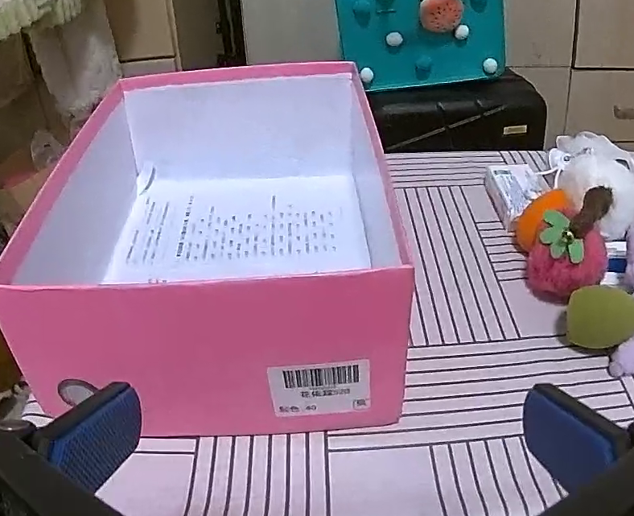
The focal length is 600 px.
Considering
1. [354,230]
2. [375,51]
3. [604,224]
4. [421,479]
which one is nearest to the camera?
[421,479]

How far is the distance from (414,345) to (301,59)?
921 millimetres

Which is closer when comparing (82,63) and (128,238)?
(128,238)

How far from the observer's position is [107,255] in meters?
0.435

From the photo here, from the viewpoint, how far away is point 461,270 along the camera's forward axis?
427 mm

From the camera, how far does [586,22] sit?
1121 millimetres

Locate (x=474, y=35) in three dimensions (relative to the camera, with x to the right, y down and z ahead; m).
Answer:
(0.275, -0.389, 0.977)

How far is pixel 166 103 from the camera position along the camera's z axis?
491 mm

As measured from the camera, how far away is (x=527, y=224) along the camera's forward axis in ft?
1.380

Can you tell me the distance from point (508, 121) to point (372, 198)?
729 mm

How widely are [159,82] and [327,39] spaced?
2.419 feet

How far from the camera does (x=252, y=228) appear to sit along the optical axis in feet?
1.568

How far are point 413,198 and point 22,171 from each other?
939 mm

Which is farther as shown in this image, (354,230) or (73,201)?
(354,230)

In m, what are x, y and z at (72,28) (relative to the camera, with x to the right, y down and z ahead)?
(-0.510, -0.474, 1.109)

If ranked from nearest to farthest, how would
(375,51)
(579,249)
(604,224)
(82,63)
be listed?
(579,249) < (604,224) < (375,51) < (82,63)

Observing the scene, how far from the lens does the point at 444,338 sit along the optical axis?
0.373 meters

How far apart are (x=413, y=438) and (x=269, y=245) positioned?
20.1 centimetres

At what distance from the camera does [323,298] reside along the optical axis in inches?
10.16

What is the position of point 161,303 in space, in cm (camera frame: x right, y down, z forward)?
(-6.8, 2.0, 25.7)

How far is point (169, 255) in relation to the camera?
1.485 ft

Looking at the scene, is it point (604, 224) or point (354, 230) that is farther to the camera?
point (354, 230)

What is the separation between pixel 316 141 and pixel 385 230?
211 mm
